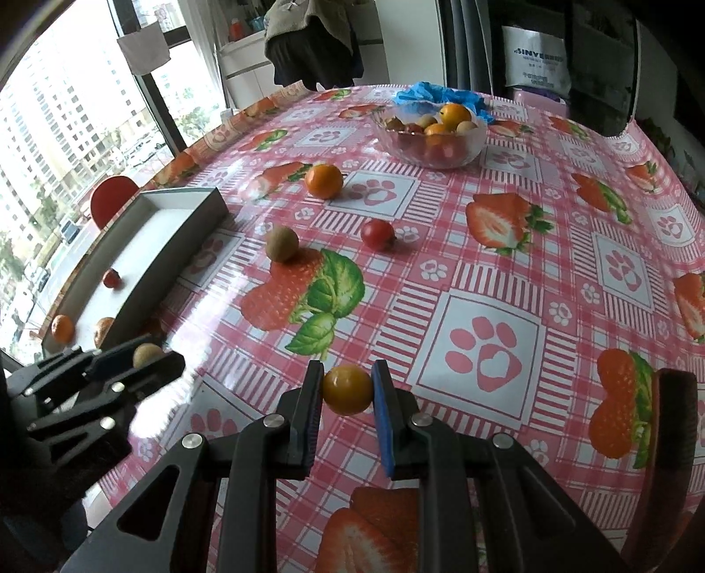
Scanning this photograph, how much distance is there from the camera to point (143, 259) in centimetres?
25.9

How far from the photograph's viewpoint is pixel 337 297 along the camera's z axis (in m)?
0.18

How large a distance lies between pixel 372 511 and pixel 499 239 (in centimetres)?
19.7

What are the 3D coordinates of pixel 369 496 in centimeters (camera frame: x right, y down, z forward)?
(1.2, 9.7, 10.9)

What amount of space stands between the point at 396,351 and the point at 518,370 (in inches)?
2.89

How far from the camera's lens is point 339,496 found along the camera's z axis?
112mm

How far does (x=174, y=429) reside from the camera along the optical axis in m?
0.14

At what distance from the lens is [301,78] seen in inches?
34.20

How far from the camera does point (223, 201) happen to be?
0.26 m

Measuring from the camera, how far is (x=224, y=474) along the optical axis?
6.0 centimetres

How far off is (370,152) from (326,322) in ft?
0.74

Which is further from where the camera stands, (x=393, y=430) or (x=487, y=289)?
(x=487, y=289)

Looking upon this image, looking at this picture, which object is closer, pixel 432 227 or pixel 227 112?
pixel 432 227

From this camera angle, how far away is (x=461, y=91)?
1.111 ft

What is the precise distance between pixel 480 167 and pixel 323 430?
281 millimetres

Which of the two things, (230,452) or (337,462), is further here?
(337,462)

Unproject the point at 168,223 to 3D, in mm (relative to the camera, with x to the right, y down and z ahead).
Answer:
(-233, -103, 290)
